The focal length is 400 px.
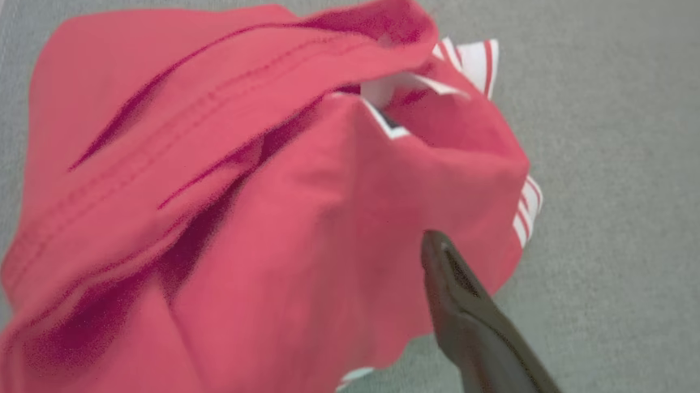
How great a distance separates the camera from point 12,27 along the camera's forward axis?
9.82 inches

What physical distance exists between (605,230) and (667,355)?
0.09 metres

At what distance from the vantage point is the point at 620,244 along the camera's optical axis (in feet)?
1.00

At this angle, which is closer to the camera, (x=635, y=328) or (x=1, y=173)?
(x=1, y=173)

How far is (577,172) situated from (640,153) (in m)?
0.06

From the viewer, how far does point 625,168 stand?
32.7cm

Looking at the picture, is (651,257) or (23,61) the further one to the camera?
(651,257)

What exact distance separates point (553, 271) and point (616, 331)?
56 mm

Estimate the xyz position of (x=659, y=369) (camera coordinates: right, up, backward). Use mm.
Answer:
(200, -112, -269)

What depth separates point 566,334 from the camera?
260 millimetres

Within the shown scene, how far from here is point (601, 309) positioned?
0.28 metres

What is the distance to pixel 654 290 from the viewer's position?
0.29 metres

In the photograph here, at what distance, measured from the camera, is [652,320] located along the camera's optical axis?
28.4cm

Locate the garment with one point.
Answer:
[223, 212]

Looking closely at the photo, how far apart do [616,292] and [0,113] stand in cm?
40.8

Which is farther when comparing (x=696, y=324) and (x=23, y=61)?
(x=696, y=324)

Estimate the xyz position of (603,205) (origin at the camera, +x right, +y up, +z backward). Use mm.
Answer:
(193, -7, -314)

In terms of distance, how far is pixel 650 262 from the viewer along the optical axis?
30.4 cm
